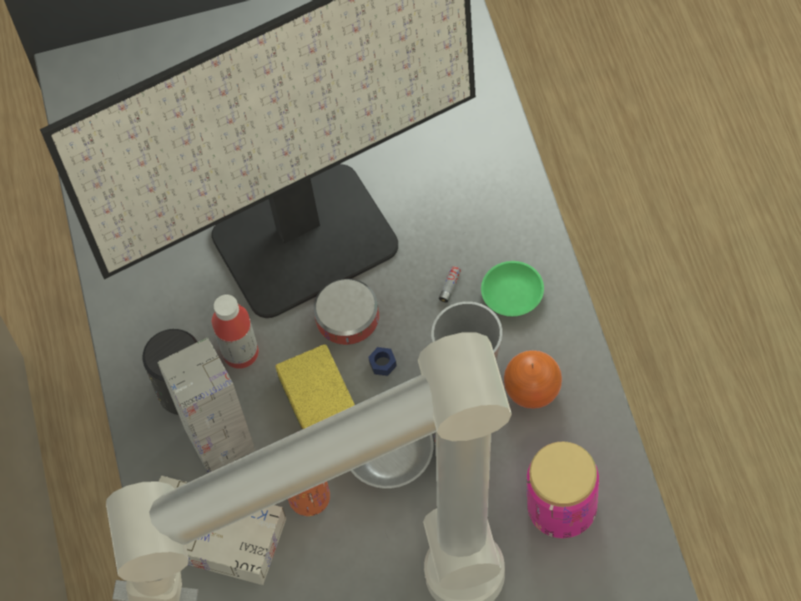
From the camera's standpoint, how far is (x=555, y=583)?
7.498 feet

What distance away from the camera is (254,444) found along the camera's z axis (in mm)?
2402

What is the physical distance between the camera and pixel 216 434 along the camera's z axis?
230.8cm

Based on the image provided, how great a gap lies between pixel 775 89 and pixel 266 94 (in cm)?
171.5

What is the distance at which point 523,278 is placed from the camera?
8.154 ft

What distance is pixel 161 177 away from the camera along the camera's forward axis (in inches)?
88.47

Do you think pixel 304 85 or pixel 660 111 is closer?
pixel 304 85

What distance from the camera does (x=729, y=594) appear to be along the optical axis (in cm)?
318.9

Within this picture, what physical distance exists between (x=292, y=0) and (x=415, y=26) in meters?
0.520

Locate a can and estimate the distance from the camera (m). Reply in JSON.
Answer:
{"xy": [346, 311], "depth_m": 2.445}

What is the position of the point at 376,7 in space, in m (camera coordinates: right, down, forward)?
(-0.028, -0.344, 2.191)

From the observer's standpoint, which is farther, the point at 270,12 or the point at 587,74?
the point at 587,74

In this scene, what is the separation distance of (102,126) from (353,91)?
345 mm

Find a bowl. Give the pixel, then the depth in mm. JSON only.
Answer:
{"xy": [512, 288], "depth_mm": 2480}

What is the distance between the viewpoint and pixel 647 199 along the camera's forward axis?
11.718ft

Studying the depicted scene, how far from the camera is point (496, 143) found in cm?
259.5

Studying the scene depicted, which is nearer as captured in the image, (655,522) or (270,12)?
(655,522)

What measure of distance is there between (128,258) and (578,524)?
653 millimetres

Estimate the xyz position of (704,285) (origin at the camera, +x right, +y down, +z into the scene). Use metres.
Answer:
(0.567, -0.029, 3.476)
